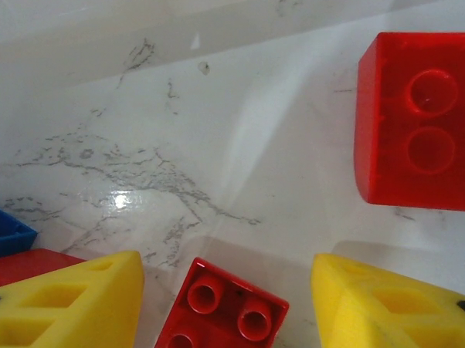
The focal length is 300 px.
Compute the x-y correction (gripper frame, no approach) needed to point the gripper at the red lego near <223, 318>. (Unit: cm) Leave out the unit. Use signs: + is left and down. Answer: [0.1, 1.2]
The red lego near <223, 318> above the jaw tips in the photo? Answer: no
